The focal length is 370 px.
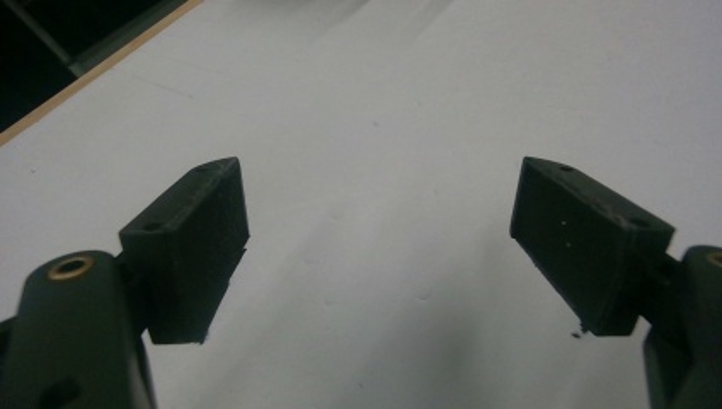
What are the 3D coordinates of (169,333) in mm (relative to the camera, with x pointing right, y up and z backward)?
(-40, -27, -77)

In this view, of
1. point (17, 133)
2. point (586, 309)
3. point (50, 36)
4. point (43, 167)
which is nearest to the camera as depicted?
point (586, 309)

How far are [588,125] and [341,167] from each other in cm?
11.3

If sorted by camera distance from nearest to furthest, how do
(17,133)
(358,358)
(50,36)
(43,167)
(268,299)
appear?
1. (358,358)
2. (268,299)
3. (43,167)
4. (17,133)
5. (50,36)

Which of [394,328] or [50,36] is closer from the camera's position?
[394,328]

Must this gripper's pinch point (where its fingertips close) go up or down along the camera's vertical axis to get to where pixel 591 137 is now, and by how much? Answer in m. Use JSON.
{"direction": "up", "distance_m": 0.024}

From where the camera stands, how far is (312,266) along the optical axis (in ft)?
0.51

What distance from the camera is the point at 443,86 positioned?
20.2 cm

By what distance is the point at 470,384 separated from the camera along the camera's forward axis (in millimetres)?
113

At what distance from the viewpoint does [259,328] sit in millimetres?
144

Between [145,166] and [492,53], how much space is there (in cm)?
22.3

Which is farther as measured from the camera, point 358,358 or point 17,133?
point 17,133

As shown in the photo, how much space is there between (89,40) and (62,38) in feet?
0.38

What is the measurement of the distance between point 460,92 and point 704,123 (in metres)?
0.10

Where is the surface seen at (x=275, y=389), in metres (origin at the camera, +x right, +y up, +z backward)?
(-0.030, -0.064, -0.128)

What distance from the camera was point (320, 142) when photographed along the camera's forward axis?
0.663 feet

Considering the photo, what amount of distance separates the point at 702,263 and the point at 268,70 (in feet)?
0.86

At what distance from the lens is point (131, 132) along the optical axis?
0.881 feet

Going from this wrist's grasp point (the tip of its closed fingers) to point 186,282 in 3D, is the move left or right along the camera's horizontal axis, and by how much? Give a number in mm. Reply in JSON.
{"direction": "left", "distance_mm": 40}

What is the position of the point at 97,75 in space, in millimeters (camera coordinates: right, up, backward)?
(-258, 127, -359)

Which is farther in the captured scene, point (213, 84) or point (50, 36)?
point (50, 36)

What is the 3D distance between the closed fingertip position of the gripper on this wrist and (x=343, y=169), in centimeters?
7.9

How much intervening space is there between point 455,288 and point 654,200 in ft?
0.26

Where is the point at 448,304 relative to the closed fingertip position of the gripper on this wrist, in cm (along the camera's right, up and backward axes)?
(2.6, -4.0, -2.2)

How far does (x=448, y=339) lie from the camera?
123 millimetres

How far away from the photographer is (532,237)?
3.92 inches

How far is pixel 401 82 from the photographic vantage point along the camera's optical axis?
21.4 cm
